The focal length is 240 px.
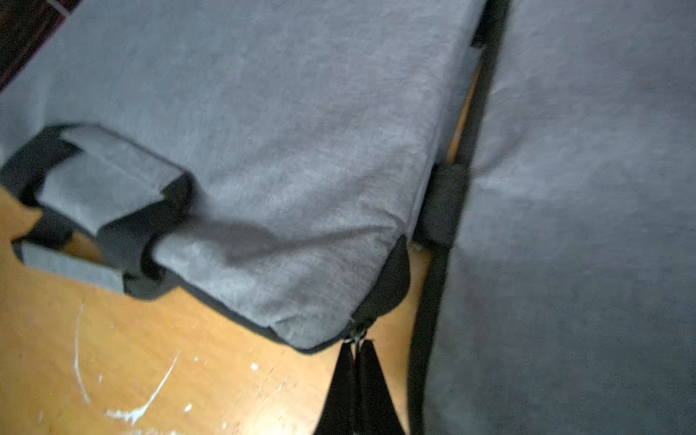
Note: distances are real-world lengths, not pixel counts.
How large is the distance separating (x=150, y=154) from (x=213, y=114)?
0.049m

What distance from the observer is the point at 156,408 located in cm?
15.4

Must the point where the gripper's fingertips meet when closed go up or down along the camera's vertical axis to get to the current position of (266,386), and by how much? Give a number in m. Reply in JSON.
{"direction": "down", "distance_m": 0.044}

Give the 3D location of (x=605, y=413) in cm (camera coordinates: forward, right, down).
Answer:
(9.1, 9.7, 6.9)

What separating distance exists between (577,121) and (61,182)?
0.960 ft

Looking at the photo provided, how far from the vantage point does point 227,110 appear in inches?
5.77

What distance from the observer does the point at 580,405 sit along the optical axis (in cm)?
9.3

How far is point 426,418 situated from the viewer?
11.1 centimetres

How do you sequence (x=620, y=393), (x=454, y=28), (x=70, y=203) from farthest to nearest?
(x=70, y=203), (x=454, y=28), (x=620, y=393)

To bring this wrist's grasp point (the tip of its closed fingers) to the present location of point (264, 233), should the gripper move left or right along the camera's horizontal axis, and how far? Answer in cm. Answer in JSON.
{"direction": "left", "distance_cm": 4.1}

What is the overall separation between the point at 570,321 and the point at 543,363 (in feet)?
0.063

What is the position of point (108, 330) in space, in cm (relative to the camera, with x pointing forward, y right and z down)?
(17.4, -17.0, 7.5)

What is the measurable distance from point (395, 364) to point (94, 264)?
0.737ft

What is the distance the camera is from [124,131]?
16.6 centimetres

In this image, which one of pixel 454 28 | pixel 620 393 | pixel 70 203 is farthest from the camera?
pixel 70 203

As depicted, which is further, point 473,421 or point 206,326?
point 206,326

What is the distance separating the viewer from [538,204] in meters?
0.108

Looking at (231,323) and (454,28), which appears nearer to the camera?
(454,28)

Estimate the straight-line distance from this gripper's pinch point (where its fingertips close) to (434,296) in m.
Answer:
0.053

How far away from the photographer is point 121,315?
6.89 inches

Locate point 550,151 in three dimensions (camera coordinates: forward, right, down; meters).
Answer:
(0.112, 0.093, -0.028)

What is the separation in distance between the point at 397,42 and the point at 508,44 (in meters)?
0.062

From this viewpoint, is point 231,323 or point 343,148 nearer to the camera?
point 343,148

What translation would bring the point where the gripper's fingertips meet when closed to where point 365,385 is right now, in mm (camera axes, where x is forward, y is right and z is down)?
(-24, 5, -5)

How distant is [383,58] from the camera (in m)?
0.128

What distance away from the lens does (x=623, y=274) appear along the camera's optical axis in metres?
0.095
